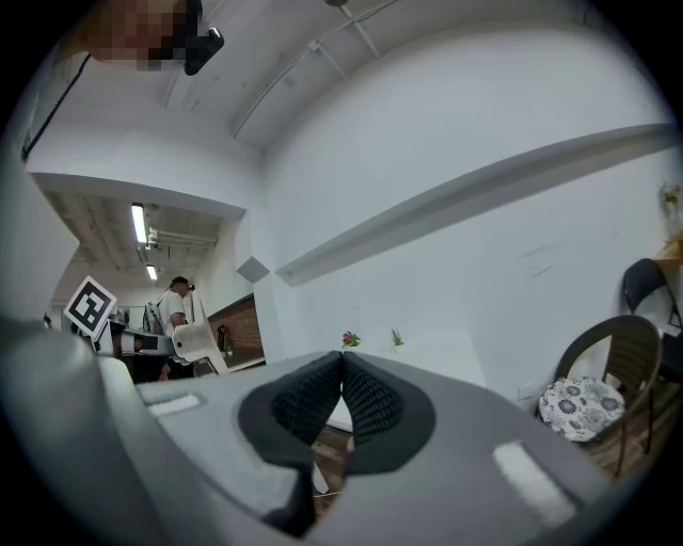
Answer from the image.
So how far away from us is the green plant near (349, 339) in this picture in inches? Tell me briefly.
I'd say 36.6in.
